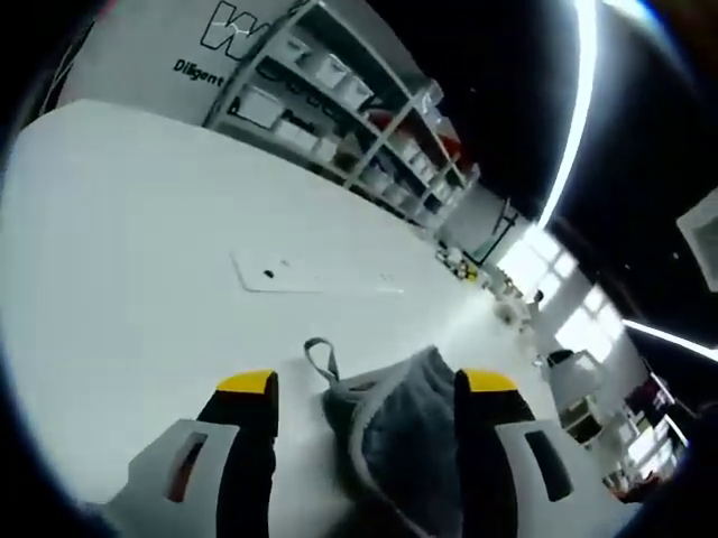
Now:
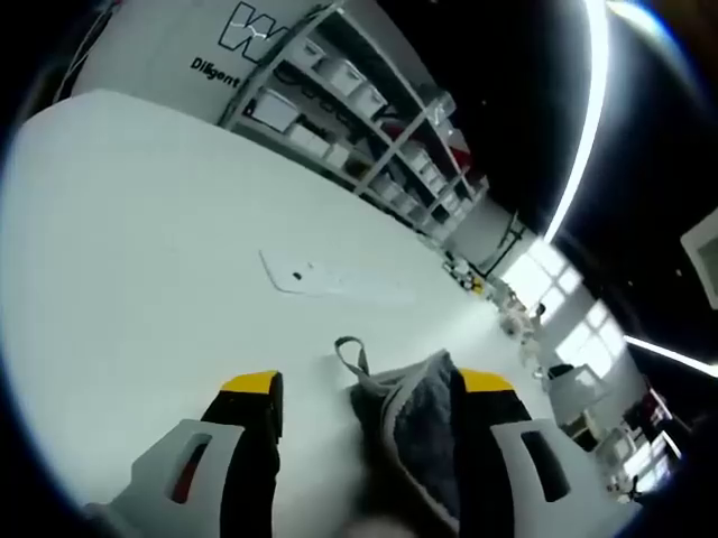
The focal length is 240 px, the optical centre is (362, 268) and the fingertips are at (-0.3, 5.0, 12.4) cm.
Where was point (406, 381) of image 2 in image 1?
[381, 384]
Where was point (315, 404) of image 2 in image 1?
[290, 410]
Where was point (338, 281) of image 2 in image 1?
[313, 279]
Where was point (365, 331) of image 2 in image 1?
[342, 330]
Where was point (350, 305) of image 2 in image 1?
[327, 302]
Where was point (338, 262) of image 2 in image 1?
[315, 259]
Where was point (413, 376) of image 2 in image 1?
[390, 378]
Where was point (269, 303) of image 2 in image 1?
[237, 305]
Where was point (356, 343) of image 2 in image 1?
[325, 345]
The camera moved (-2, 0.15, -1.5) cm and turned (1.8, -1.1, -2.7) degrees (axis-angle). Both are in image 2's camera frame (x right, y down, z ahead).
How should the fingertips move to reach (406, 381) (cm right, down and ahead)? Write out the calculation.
Match in image 1: (381, 384)
Lens distortion: too large to triangulate
Depth by eye ≈ 13.7 cm
Right of the camera ≈ 2.7 cm
Down from the camera ≈ 7.0 cm
From the fingertips = (right, down, depth) - fingertips = (2.7, 7.0, 13.7) - (-0.3, 5.0, 12.4) = (3.0, 2.0, 1.3) cm
Between the fingers? no
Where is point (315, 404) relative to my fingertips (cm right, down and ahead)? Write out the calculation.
Match in image 1: (290, 410)
Lens distortion: too large to triangulate
Depth by eye ≈ 13.4 cm
Right of the camera ≈ -3.0 cm
Down from the camera ≈ 8.7 cm
From the fingertips = (right, down, depth) - fingertips = (-3.0, 8.7, 13.4) - (-0.3, 5.0, 12.4) = (-2.7, 3.7, 1.0) cm
Between the fingers? no
